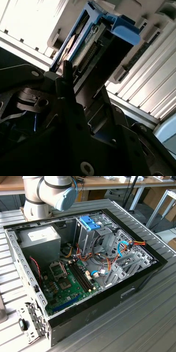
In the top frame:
Estimate the camera's range to point (0, 61). (Unit: cm) Reply in plain English.
129.0 centimetres or so.
The disk near (95, 39) and the grey parts holder near (121, 5): which of them is farther from the lens? Reply in plain English.
Probably the grey parts holder.
Which is nearer in depth, point (174, 124) or point (75, 121)? Reply in plain English.
The closer one is point (75, 121).
Point (159, 27) is further than point (139, 8) by how much? (Unit: cm) Reply in plain English.
15.0 centimetres, approximately.
Point (55, 115) or point (96, 56): which one is farther away from the camera? Reply in plain English.
Point (96, 56) is more distant.
